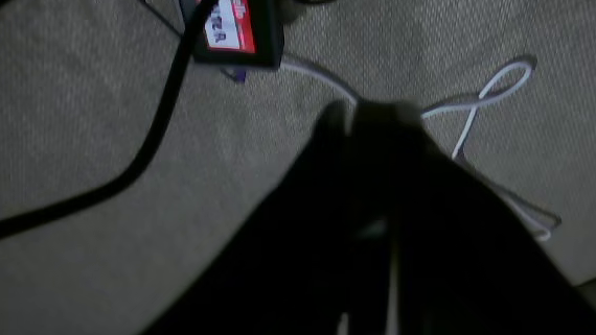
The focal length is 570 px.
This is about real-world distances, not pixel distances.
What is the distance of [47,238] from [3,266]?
16.3 cm

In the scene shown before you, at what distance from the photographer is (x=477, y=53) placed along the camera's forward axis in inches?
27.77

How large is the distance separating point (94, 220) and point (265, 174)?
34.2 centimetres

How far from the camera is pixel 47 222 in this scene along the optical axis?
3.547 ft

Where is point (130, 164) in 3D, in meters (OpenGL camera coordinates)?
(-0.258, 0.003, -0.951)

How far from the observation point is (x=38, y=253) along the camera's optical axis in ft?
3.815

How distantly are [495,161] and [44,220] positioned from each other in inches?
30.95

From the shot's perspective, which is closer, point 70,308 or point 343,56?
point 343,56

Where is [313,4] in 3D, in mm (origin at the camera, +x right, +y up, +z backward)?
(21, 190, -684)

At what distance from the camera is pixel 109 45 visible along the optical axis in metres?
0.778

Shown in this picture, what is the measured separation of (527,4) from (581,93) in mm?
167

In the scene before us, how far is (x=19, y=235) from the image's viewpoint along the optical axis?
44.23 inches

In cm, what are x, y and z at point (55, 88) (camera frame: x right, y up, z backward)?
(-32.5, 10.7, -84.7)

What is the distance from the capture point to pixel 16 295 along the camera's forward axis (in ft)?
4.264

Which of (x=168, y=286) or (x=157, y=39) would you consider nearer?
(x=157, y=39)

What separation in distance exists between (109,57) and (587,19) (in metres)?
0.603

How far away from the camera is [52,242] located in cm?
113.4

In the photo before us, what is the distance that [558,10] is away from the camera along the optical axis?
64.5 centimetres

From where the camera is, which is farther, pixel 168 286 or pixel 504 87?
pixel 168 286

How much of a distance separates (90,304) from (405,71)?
0.915 m

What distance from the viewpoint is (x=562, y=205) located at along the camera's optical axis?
911mm
